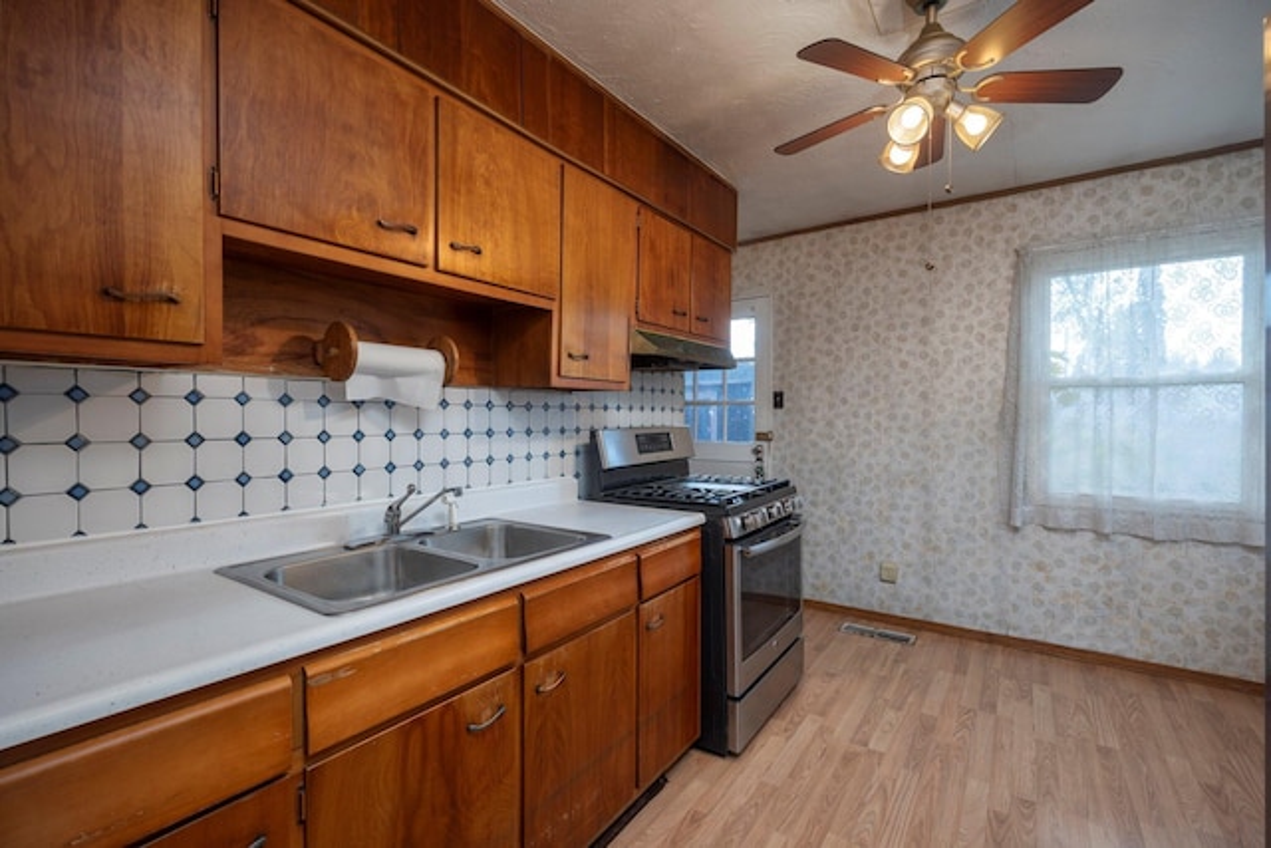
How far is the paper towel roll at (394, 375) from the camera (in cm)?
156.8
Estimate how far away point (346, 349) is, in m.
1.471
